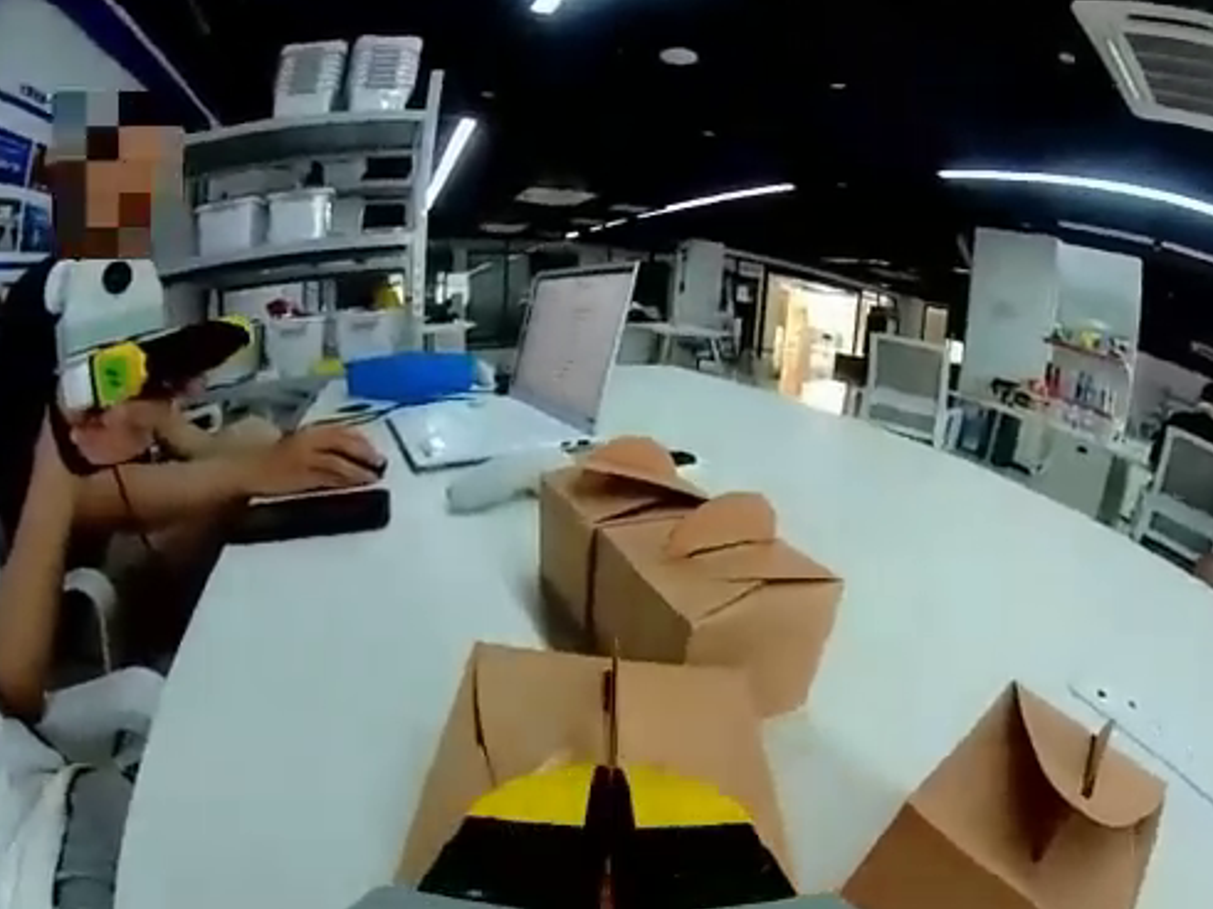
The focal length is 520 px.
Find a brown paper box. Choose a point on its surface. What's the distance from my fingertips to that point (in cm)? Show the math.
Where the fingertips would meet: at (652, 734), depth ≈ 12.8 cm
Brown paper box: at (626, 482), depth ≈ 33.0 cm
Forward = object depth - fingertip depth = 33.0 - 12.8 = 20.2 cm
Right of the fingertips ≈ 0.0 cm
Down from the fingertips ≈ -8.0 cm
Distance = sqrt(forward^2 + right^2 + down^2) = sqrt(20.2^2 + 0.0^2 + (-8.0)^2) = 21.7 cm
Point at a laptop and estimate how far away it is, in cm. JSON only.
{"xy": [576, 319], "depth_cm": 75.1}
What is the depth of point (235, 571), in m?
0.356
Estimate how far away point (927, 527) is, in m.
0.523
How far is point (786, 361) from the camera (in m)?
5.381
